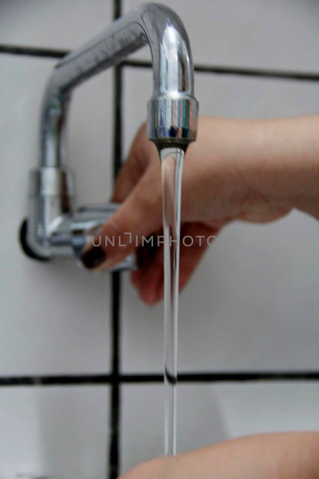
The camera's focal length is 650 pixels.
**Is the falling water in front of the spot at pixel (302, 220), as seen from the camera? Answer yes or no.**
yes

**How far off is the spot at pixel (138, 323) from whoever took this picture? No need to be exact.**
480 millimetres

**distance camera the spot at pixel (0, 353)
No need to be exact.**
462 millimetres

